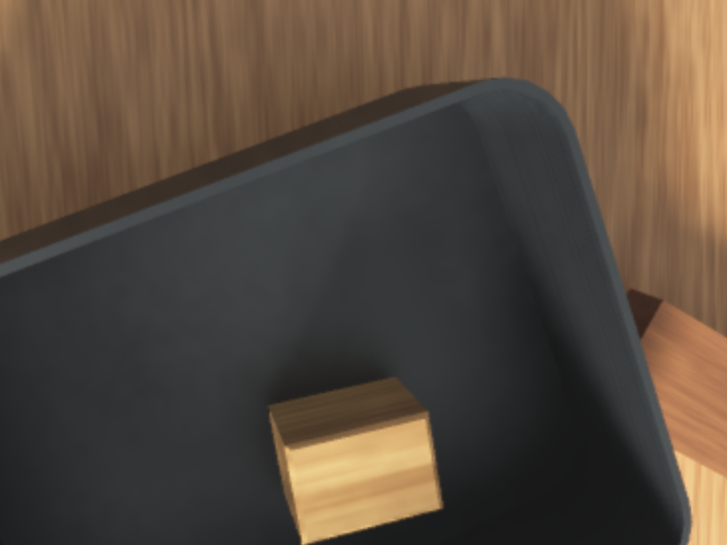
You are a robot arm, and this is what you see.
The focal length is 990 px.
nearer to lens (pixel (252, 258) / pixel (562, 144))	pixel (562, 144)
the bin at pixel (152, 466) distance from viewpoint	11.6 in
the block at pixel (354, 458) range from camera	10.4 in
